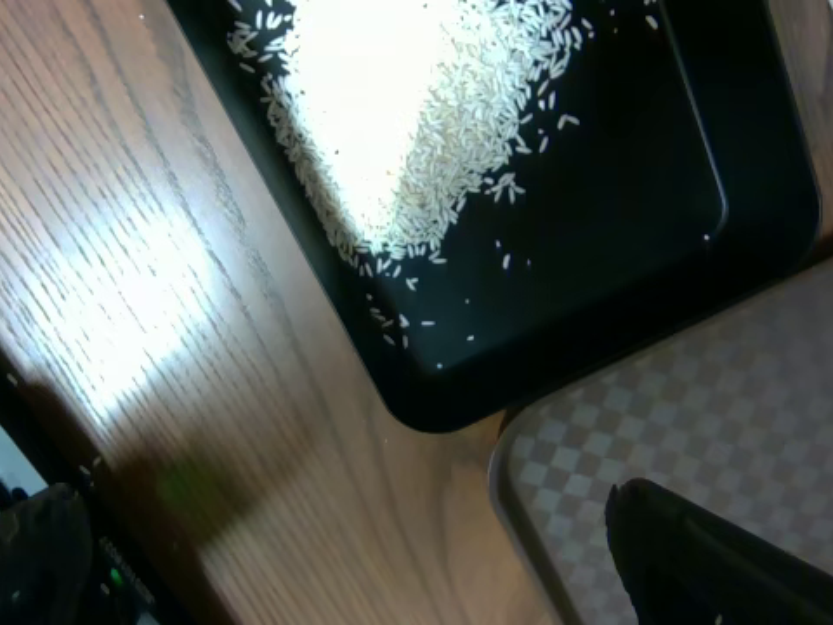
How far to the left or right of where the gripper is pointing is the black tray seen at (662,223)? Tell me briefly.

That's 5.6 inches to the right.

Determine if the end effector, advanced 3.3 inches along its pointing direction, would still be short of the black tray seen at (662,223). (yes/no)

Yes

